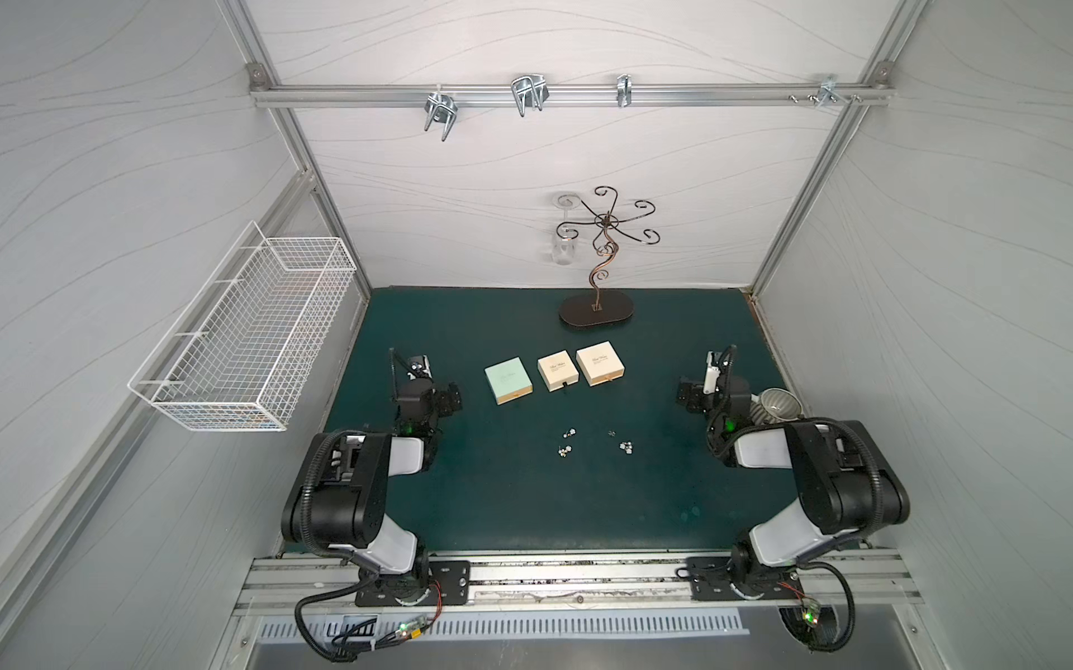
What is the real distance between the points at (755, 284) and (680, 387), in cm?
55.5
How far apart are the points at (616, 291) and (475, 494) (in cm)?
69.3
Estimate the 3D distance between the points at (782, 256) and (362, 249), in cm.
118.2
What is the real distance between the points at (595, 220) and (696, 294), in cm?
47.4
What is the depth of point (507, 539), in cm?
80.0
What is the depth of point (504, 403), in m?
0.974
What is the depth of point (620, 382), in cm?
103.7
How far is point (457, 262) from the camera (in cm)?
123.5
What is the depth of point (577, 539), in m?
0.796
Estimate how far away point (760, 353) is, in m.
1.116
